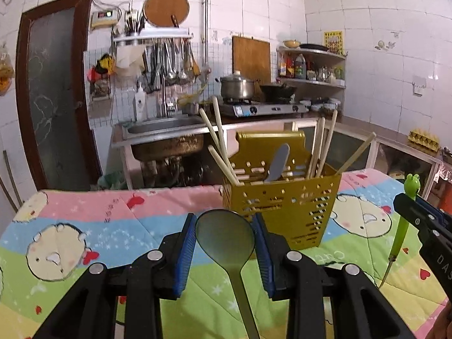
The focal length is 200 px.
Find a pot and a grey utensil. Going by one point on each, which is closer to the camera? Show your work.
Pot: at (236, 87), depth ≈ 126.0 cm
Grey utensil: at (277, 163), depth ≈ 26.2 cm
Depths: 26.2 < 126.0
Closer: grey utensil
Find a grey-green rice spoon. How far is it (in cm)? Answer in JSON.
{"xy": [226, 238], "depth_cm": 11.3}
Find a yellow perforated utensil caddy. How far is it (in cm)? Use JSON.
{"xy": [283, 207], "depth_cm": 23.2}
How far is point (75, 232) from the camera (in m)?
0.281
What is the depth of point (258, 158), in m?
0.281
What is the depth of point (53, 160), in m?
1.127
